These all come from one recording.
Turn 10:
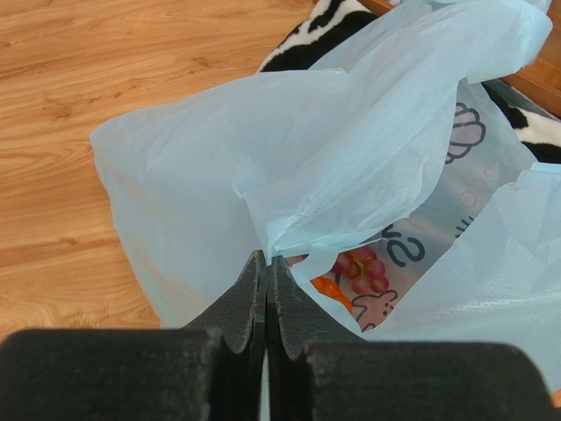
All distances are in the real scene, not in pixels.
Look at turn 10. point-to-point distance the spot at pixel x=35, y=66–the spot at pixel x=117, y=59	10.8cm
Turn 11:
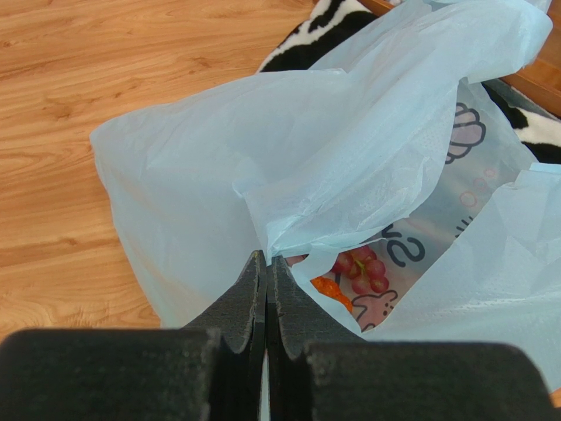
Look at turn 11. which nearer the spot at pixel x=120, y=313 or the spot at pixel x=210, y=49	The spot at pixel x=120, y=313
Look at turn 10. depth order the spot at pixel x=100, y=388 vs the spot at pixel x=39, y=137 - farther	The spot at pixel x=39, y=137
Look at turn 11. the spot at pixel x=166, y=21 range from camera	50.5cm
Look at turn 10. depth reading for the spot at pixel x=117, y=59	48.4cm
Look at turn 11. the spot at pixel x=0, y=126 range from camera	45.0cm
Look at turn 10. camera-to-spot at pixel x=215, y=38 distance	49.6cm
